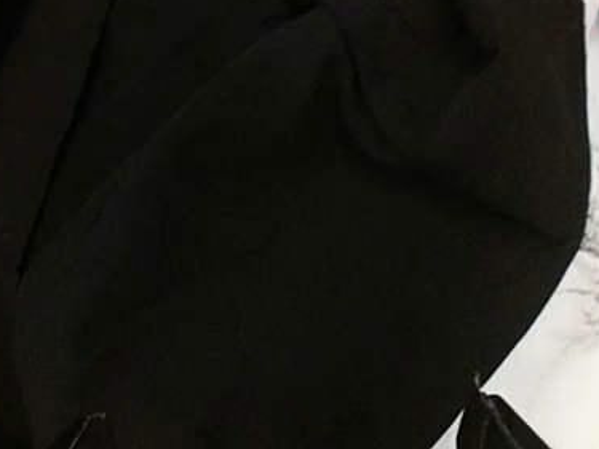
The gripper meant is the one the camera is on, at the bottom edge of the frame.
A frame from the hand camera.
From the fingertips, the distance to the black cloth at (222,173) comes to eleven centimetres.
